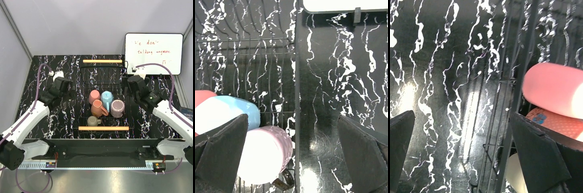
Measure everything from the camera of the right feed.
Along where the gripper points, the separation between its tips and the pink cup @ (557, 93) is 5.8 cm.
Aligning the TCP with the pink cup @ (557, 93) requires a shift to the right.
